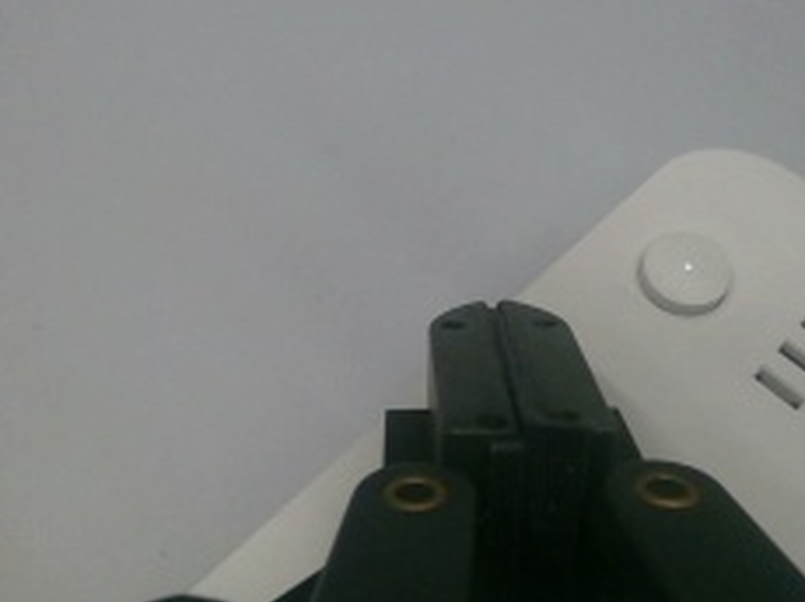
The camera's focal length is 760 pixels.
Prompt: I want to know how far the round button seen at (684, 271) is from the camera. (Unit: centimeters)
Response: 12.2 cm.

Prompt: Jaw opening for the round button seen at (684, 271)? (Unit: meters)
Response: 0.015 m.

